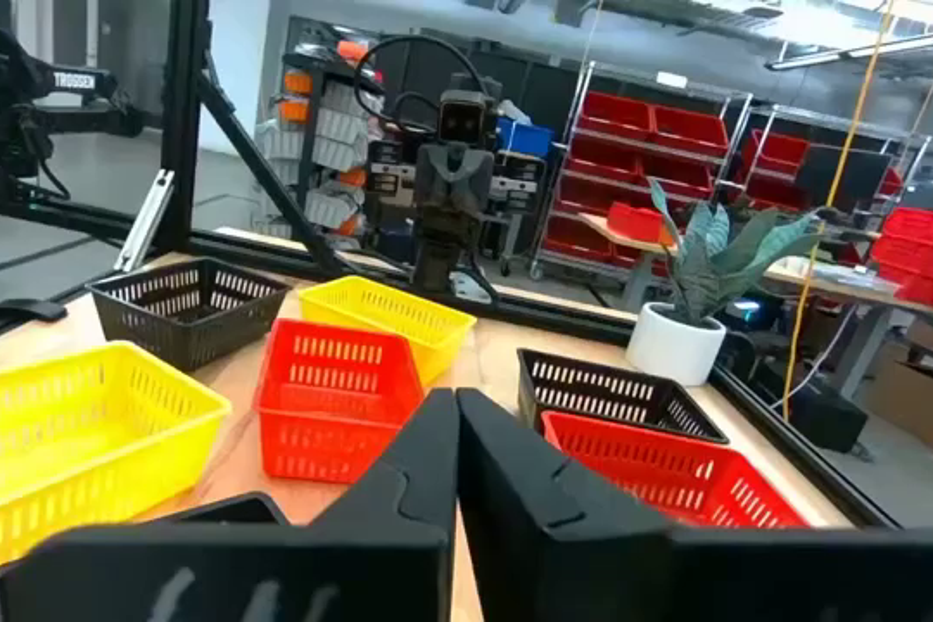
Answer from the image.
1. Judging by the photo, are the gripper fingertips left of the black basket located at (x=220, y=317) or right of it?
(A) left
(B) right
B
2. Would a rightward motion of the gripper carry it away from the red basket located at (x=339, y=391)?
(A) No
(B) Yes
B
